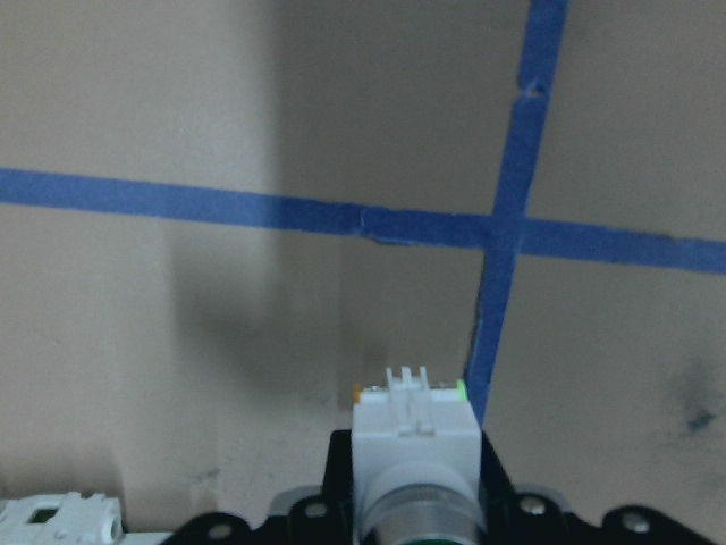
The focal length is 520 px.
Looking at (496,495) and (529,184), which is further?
(529,184)

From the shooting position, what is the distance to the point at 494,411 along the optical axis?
0.570 feet

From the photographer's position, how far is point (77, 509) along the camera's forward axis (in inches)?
6.70

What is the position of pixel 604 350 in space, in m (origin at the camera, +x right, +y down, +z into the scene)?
(0.075, 0.026, 0.168)

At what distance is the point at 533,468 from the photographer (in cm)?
18.1

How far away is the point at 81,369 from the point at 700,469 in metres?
0.212

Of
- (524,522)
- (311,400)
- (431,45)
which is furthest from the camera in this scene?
(311,400)

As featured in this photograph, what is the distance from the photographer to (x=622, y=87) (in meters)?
0.144

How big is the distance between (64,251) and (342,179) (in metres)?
0.084

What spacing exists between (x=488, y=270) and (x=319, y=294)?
0.052 m

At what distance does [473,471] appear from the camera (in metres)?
0.121

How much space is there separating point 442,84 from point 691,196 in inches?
3.20

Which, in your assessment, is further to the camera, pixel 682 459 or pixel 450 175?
pixel 682 459

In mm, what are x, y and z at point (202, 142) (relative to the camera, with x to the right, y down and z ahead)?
(-46, -35, 145)

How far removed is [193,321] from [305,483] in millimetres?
68

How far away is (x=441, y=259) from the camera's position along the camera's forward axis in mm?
157

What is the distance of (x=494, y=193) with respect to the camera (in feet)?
0.498

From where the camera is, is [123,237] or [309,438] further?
[309,438]

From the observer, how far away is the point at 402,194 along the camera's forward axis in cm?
15.1

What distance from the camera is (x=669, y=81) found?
144 millimetres

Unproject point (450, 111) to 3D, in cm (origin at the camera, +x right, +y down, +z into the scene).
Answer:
(2.2, -4.3, 14.5)

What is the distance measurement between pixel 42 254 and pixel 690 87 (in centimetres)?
19.0

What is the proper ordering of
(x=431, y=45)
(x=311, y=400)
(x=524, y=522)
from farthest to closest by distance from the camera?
(x=311, y=400), (x=431, y=45), (x=524, y=522)
